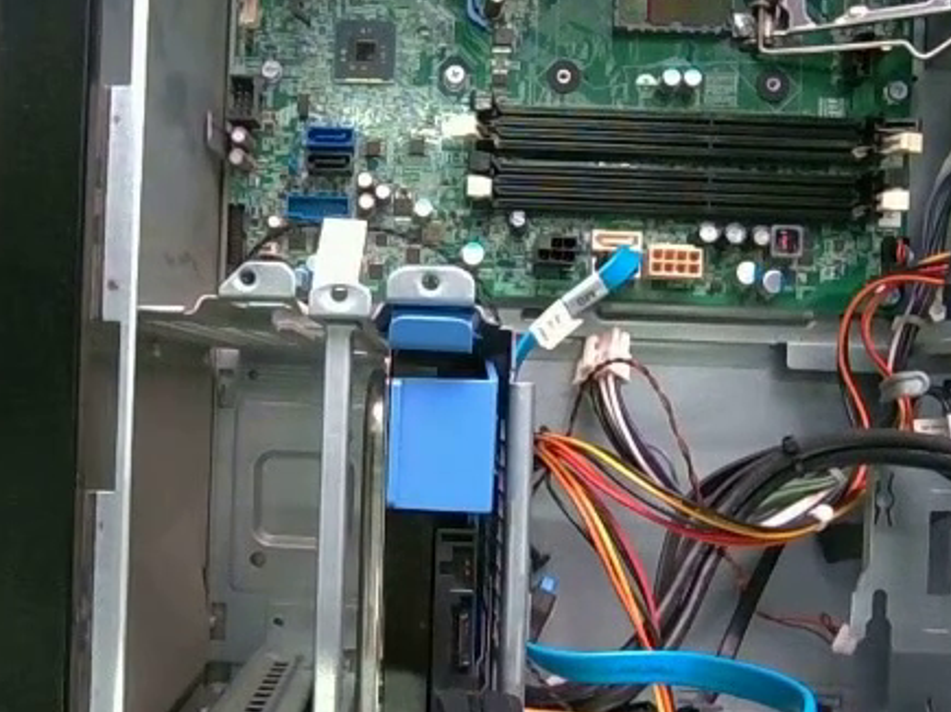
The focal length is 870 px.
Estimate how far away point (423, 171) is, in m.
0.31
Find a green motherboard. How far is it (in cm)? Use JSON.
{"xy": [479, 112], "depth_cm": 29.5}
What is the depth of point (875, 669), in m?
0.32
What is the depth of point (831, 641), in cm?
32.1
